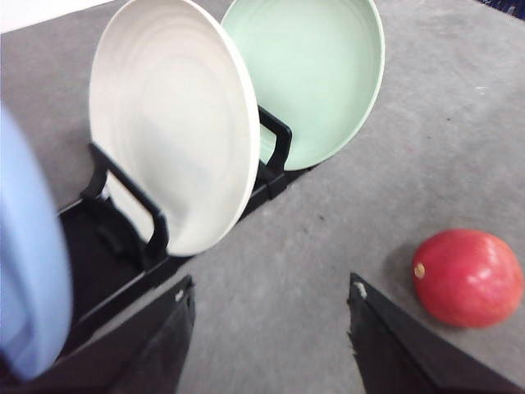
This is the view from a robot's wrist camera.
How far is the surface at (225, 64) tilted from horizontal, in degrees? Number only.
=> 89
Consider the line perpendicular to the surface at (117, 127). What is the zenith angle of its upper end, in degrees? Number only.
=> 52
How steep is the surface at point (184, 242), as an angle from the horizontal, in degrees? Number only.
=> 36
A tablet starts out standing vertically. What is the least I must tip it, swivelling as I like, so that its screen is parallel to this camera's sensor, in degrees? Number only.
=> 52
